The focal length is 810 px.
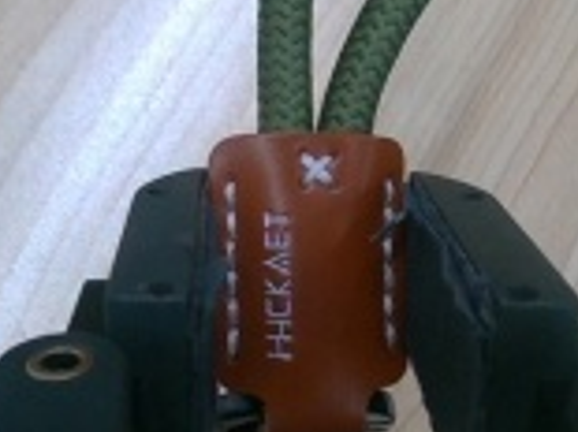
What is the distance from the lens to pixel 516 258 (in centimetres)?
8.4

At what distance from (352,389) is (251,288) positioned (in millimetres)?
16

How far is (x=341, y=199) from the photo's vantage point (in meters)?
0.092

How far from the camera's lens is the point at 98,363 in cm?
7.3

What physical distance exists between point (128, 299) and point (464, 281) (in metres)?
0.034

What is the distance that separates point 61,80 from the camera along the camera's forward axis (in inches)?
7.90

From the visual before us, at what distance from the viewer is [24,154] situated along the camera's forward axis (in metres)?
0.195

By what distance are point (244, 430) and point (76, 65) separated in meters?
0.134

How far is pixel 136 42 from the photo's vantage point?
0.206 metres

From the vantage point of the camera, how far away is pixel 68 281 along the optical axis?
0.189 metres

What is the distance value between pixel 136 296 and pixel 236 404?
24 millimetres

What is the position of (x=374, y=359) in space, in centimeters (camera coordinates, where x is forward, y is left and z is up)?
(9.4, -1.0, -1.7)

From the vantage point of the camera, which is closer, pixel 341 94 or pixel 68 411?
pixel 68 411

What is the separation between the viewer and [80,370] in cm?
7.2

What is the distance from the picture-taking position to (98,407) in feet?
0.220

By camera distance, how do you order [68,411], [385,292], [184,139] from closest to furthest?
[68,411] → [385,292] → [184,139]

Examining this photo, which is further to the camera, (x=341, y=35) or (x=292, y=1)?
(x=341, y=35)

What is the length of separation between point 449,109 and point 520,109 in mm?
19

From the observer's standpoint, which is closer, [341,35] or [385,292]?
[385,292]

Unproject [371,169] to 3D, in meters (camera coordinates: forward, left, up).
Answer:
(0.093, -0.009, 0.005)

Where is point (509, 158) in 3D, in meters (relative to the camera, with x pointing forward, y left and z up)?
(0.212, -0.056, 0.015)

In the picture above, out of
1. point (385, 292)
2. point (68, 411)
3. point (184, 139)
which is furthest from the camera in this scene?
point (184, 139)
